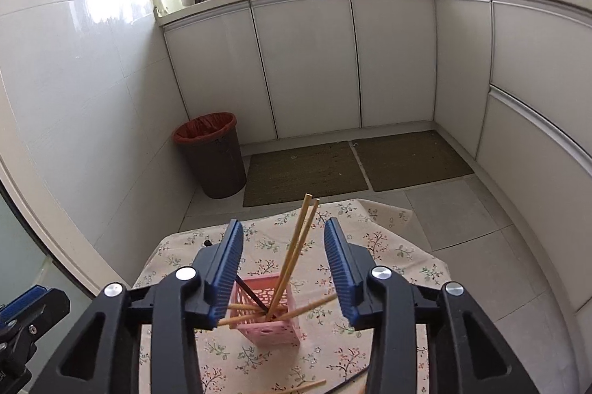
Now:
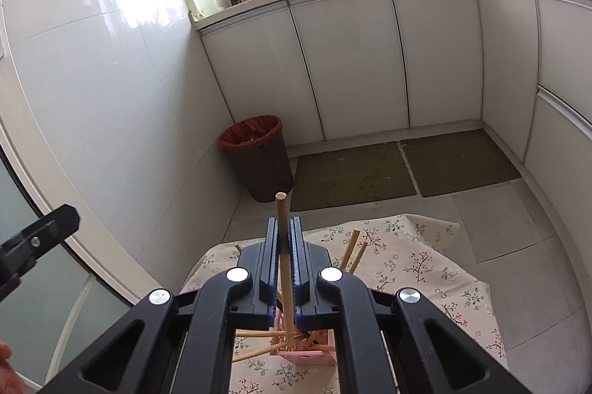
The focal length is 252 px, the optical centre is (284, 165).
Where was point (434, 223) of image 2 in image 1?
[387, 209]
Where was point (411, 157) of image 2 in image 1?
[363, 155]
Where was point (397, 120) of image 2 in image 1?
[349, 120]
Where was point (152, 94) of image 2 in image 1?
[113, 84]
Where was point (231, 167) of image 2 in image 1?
[185, 164]
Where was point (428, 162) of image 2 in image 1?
[380, 160]
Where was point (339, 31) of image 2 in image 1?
[296, 33]
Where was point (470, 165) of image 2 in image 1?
[422, 162]
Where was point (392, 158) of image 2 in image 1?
[344, 156]
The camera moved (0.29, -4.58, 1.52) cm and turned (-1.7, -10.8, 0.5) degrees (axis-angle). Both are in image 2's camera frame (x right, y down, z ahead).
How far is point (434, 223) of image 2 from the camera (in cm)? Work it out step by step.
Same point in image 1: (387, 209)
Lens distortion: too large to triangulate
Depth by eye ~ 47.4 cm
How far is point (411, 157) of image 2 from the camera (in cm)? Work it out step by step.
Same point in image 1: (363, 155)
Lens distortion: too large to triangulate
Depth by eye ~ 100.7 cm
